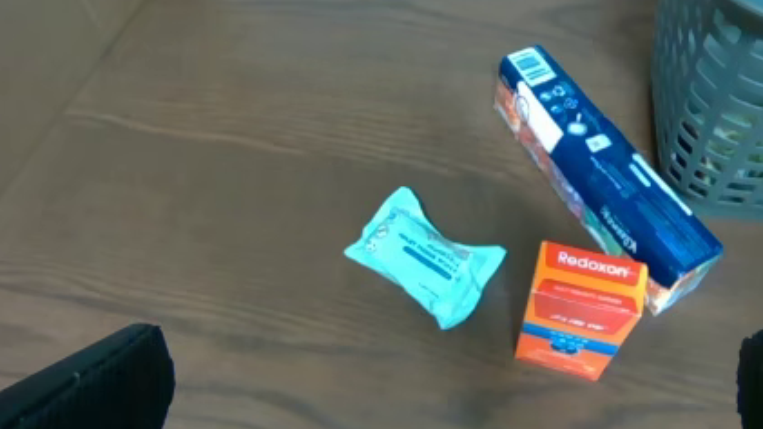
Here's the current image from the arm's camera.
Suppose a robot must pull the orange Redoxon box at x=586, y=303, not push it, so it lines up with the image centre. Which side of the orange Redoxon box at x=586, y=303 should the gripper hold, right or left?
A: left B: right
A
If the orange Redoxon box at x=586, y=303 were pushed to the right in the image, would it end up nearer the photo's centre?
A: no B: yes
A
